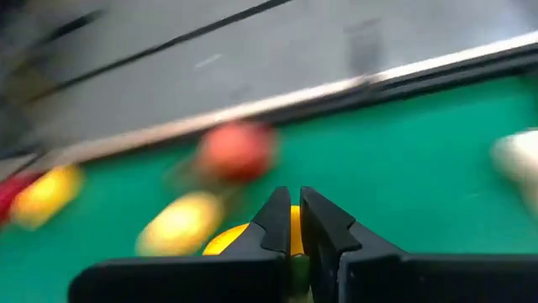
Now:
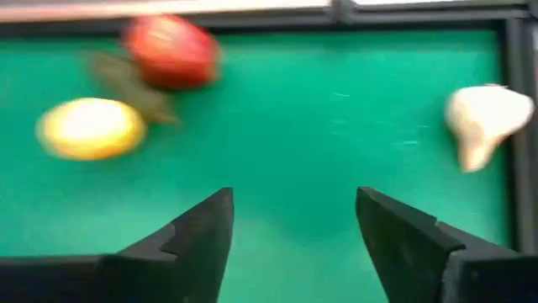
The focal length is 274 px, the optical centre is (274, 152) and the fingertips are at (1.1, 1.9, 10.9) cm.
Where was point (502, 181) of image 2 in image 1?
out of view
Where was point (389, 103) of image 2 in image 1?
[435, 161]
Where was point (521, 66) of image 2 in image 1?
out of view
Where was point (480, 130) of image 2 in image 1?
out of view
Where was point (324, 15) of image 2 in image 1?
[351, 96]
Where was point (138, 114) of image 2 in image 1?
[215, 207]
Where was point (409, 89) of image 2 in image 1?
[452, 145]
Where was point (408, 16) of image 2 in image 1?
[428, 81]
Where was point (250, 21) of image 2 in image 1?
[300, 112]
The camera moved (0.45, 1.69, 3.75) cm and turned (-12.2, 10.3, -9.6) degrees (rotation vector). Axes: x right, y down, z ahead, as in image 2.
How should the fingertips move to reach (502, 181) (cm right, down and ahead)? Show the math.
Same point in image 1: out of view, so can't triangulate
Estimated depth ≈ 22.2 cm
Right of the camera ≈ 18.7 cm
Down from the camera ≈ 2.4 cm
From the fingertips = (right, down, depth) − fingertips = (18.7, 2.4, 22.2) − (1.1, 1.9, 10.9) = (17.6, 0.5, 11.3) cm
Between the fingers? no
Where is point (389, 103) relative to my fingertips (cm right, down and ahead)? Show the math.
Same point in image 1: (435, 161)
Lens distortion: small
Corrected for the turn = (435, 161) rotated by (12.2, -10.3, 9.6) degrees = (377, 125)
Parallax in y = 125 − 103 = 22 px
Pixels from centre = 125 − 152 = -27 px
Depth = (focal length × move down − pixels from centre × move ahead) / parallax = (274 × 1.69 − (-27) × 3.75) / 22 = (463.06 − (-101.25)) / 22 = 564.31 / 22 = 25.7 cm
Right of the camera = (x − centre x) × depth / focal length = (389 − 274) × 25.7 / 274 = 10.8 cm
Down from the camera = (y − centre y) × depth / focal length = (103 − 152) × 25.7 / 274 = -4.6 cm
From the fingertips = (right, down, depth) − fingertips = (10.8, -4.6, 25.7) − (1.1, 1.9, 10.9) = (9.7, -6.5, 14.8) cm
Between the fingers? no
